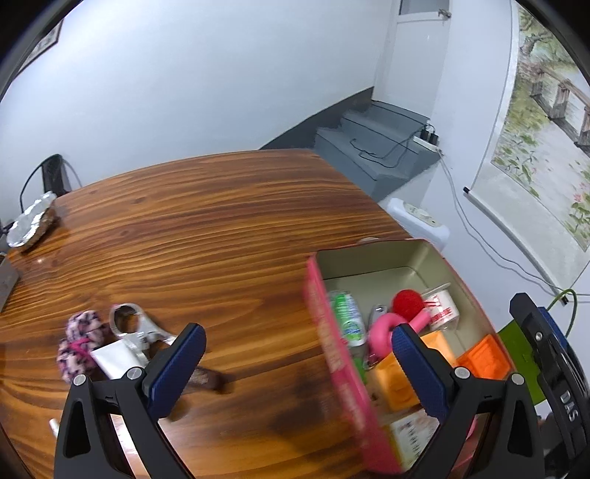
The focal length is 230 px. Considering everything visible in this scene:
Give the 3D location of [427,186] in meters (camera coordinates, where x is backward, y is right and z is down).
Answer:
(-1.182, 0.797, -0.451)

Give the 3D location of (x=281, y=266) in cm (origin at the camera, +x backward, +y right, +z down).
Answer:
(-29.1, -2.2, 0.9)

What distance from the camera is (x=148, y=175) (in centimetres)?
45.4

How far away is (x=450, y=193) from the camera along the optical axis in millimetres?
1032

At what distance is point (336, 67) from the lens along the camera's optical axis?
1280mm

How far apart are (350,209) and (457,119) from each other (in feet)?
3.664

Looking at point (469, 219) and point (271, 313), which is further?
point (469, 219)

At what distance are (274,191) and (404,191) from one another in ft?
3.427

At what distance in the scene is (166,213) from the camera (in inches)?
13.70

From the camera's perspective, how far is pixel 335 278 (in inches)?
11.03

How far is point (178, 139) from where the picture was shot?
135.5 centimetres

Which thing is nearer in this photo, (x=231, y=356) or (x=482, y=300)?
(x=231, y=356)

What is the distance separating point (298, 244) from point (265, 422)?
23.4 cm

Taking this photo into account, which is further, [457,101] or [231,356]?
[457,101]

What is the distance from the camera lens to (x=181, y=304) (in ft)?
0.753

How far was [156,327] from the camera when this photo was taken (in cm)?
18.7

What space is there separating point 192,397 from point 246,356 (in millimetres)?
68
